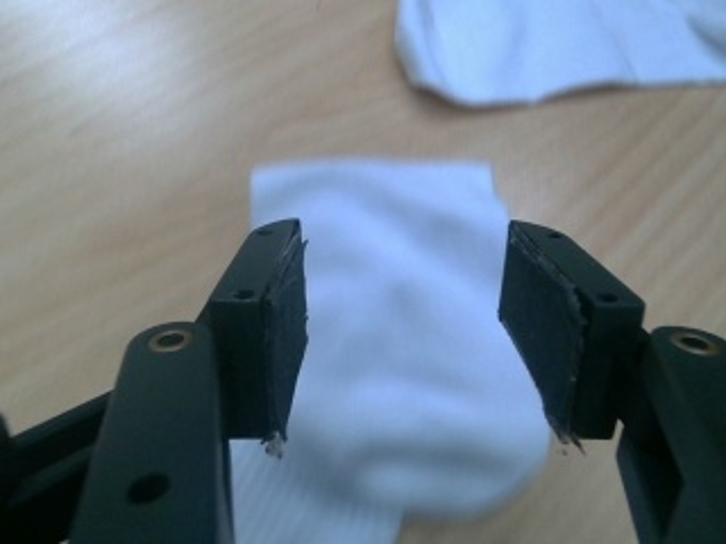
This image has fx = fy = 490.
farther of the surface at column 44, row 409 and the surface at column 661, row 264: The surface at column 661, row 264
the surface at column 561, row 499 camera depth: 0.137 m
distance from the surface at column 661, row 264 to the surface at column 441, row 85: 0.113 m
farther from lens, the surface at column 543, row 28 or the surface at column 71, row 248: The surface at column 543, row 28
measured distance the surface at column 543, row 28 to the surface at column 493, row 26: 0.024 m
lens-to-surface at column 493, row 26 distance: 0.232 m
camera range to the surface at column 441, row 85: 0.211 m
